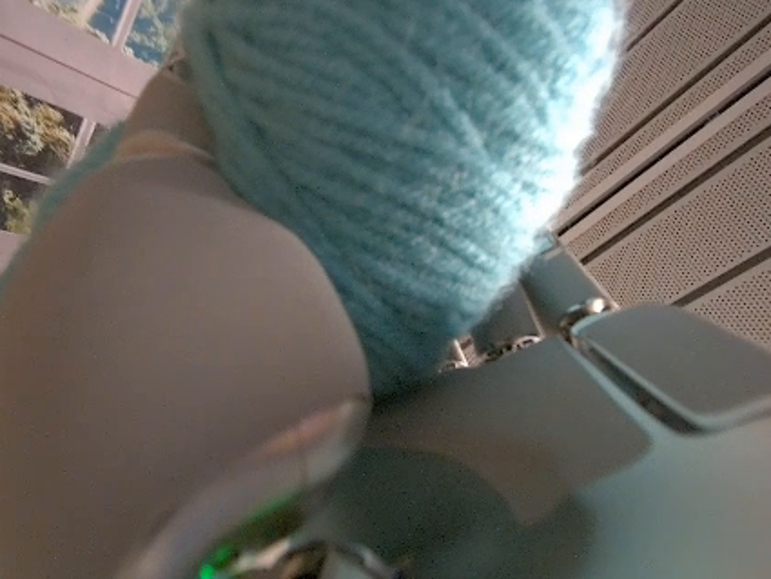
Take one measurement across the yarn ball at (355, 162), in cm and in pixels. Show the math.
Physical size ≈ 7.3 cm
Opposite edges: (218, 162), (577, 162)
Size in the image = 577 - 218 = 359 px
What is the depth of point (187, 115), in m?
0.078
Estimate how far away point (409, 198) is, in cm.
7.1
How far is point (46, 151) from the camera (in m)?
0.521
